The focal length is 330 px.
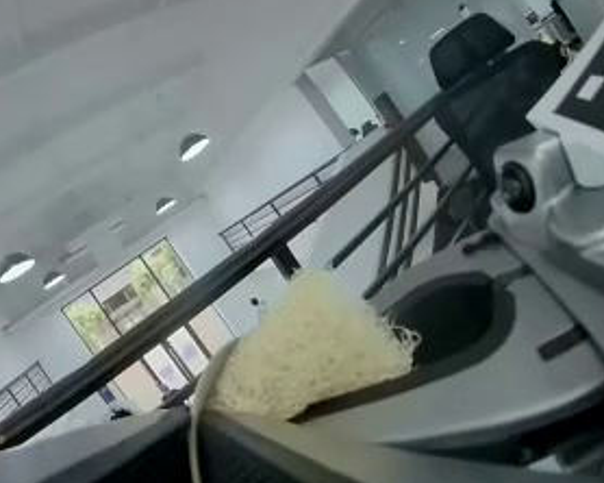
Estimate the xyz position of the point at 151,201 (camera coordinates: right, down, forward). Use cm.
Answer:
(-328.5, -93.0, 672.3)

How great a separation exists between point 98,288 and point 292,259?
6578mm

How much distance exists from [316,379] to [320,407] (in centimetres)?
1.0

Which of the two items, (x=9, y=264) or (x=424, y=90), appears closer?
(x=9, y=264)

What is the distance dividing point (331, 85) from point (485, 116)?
4.87m

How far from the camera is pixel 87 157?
15.509 ft

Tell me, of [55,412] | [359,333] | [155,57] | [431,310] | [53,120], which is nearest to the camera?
[359,333]

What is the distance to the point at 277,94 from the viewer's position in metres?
5.16

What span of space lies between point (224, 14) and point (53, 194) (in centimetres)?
426.7

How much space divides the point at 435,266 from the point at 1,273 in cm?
460.4

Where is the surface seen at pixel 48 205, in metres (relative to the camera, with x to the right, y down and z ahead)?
(-4.597, -0.726, 4.856)

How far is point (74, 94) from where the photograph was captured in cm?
345.1

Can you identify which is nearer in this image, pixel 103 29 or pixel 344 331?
pixel 344 331

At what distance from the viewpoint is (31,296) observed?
5.28 meters

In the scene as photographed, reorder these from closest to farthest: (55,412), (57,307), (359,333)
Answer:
1. (359,333)
2. (55,412)
3. (57,307)

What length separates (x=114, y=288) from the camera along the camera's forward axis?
6174 millimetres

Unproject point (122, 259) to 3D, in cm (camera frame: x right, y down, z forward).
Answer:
(-377.4, 39.4, 628.3)

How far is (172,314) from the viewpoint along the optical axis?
0.85 m

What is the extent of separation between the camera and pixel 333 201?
125.9cm

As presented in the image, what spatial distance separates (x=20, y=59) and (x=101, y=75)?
1275mm

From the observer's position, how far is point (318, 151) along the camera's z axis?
5.52 meters

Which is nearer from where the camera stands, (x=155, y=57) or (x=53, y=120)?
(x=53, y=120)

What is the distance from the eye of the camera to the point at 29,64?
249.2 centimetres
